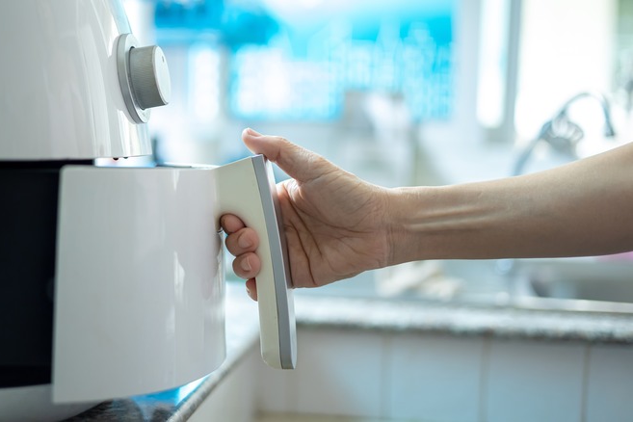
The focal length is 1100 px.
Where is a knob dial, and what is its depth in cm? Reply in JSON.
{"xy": [142, 77], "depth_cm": 71.8}
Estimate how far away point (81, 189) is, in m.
0.667
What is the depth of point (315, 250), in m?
0.926
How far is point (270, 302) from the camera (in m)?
0.756
